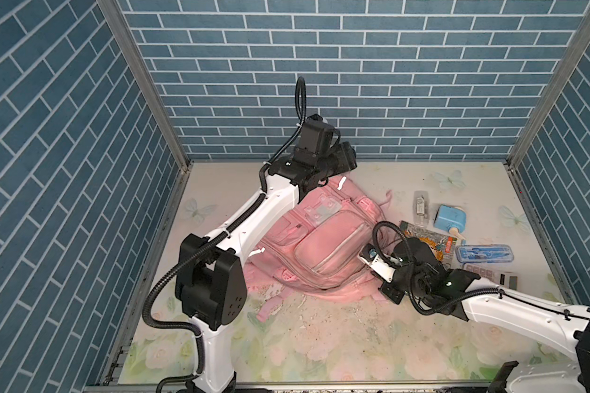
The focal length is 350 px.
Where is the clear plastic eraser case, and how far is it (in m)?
(422, 198), 1.116 m
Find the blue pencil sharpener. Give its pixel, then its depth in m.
(447, 217), 1.025 m
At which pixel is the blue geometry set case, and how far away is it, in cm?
(469, 254), 99.1 cm
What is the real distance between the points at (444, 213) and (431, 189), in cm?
14.4
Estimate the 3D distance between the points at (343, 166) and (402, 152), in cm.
52.5
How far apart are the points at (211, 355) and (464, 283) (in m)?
0.45
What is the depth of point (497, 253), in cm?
98.9
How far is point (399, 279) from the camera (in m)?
0.74
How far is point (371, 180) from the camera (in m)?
1.18
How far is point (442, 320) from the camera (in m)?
0.88
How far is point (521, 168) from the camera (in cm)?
124.8
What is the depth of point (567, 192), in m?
1.00
